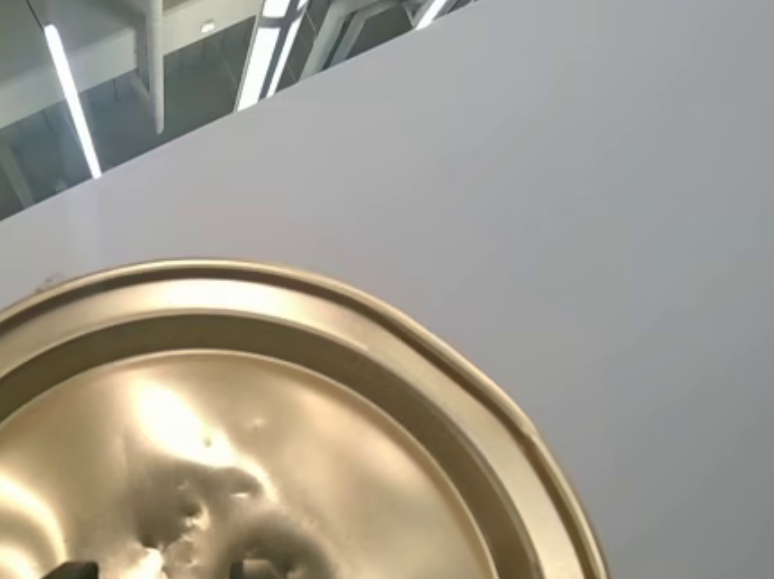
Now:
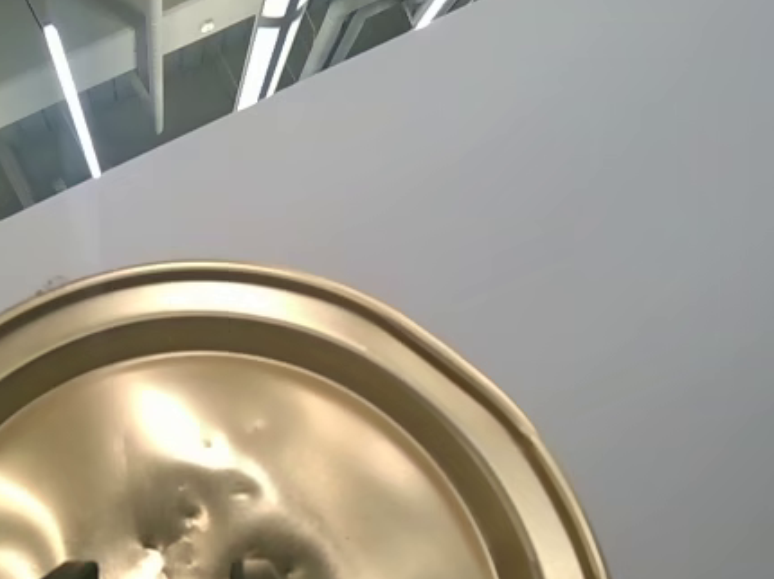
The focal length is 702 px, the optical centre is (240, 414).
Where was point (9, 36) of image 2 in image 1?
[10, 37]
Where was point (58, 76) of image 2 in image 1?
[58, 76]
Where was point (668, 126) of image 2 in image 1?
[671, 125]
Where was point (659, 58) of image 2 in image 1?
[662, 57]
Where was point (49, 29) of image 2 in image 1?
[49, 29]
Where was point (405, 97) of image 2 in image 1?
[407, 96]
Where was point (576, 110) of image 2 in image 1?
[579, 109]
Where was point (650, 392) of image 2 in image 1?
[654, 392]
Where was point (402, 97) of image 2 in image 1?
[404, 96]
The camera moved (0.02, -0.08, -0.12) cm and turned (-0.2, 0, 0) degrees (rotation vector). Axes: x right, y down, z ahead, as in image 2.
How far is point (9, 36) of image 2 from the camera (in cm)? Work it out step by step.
Same point in image 1: (10, 37)
Lens distortion: small
Corrected for the turn = (10, 37) rotated by (0.2, 0, 0) degrees = (10, 34)
Shift in y = 34 − 36 = -2 px, too small to triangulate
Estimated depth ≈ 41.2 cm
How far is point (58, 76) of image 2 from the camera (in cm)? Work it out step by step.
Same point in image 1: (58, 76)
Lens distortion: small
Corrected for the turn = (58, 76) rotated by (0.2, 0, 0) degrees = (58, 73)
Shift in y = 73 − 76 = -3 px, too small to triangulate
Estimated depth ≈ 41.4 cm
